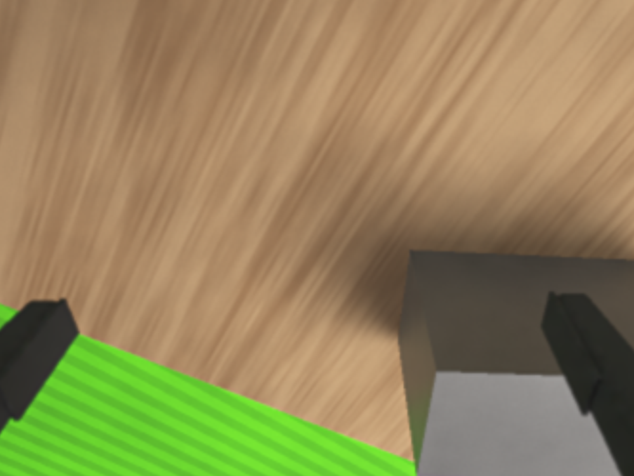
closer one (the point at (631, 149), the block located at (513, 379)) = block located at (513, 379)
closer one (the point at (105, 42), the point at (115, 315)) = point at (105, 42)
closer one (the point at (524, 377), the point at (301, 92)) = point at (524, 377)
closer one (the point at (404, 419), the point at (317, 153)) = point at (317, 153)
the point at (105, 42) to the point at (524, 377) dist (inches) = 7.2
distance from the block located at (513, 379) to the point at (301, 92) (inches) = 4.9
